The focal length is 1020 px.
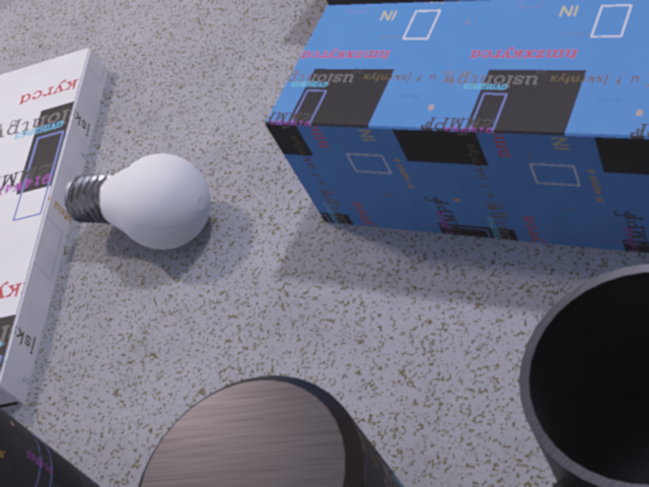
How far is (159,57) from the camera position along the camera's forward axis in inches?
25.15

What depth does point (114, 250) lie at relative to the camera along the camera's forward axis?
545 mm

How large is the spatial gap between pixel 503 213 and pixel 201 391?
0.517 feet

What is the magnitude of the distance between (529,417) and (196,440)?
0.330ft

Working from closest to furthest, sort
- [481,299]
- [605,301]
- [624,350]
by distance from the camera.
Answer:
[605,301] → [624,350] → [481,299]

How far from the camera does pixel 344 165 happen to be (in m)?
0.45

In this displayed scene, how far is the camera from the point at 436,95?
16.29 inches

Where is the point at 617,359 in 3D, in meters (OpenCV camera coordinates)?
(0.102, 0.040, 0.355)

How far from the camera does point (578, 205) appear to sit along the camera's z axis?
40.8 centimetres

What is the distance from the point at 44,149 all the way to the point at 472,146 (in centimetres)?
28.9

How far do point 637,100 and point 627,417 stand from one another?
0.381 ft

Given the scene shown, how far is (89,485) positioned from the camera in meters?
0.40

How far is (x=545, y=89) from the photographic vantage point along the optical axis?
393mm

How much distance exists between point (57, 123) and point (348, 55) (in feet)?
0.74

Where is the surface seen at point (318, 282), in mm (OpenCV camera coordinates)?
(-3, 18, 476)

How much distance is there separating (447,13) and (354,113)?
0.207 feet

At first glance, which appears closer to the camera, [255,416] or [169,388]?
[255,416]

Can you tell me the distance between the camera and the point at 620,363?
0.36m

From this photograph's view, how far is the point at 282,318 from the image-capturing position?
47.2 centimetres

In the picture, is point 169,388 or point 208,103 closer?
point 169,388

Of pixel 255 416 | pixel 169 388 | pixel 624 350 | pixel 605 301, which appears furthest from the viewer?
pixel 169 388

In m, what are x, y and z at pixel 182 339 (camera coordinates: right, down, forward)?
(-0.068, 0.046, 0.488)
